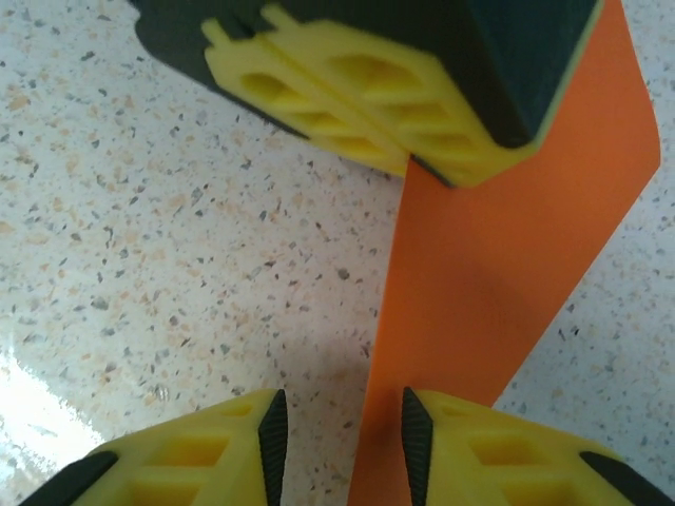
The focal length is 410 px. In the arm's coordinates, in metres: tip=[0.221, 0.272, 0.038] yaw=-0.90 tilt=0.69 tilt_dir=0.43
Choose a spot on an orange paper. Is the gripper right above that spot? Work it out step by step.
Orange paper: pixel (446, 295)
Spot straight below the gripper: (325, 395)
Offset right in the picture: about 0.028 m
Offset up in the picture: about 0.027 m
Picture right, in the arm's axes = (cos(yaw), sin(yaw)) = (cos(-0.90), sin(-0.90)) = (0.622, -0.783)
Picture up, in the arm's axes = (-sin(yaw), cos(yaw)) = (0.783, 0.622)
Move = offset right * picture right + offset up * picture up = 0.028 * (0.622, -0.783) + 0.027 * (0.783, 0.622) = (0.039, -0.005) m
Target = tip + move = (0.221, 0.272) + (0.039, -0.005) = (0.260, 0.267) m
Distance to move = sqrt(0.039^2 + (-0.005)^2) = 0.039 m
Lined up (within 0.02 m)? 0.039 >= 0.02, so no
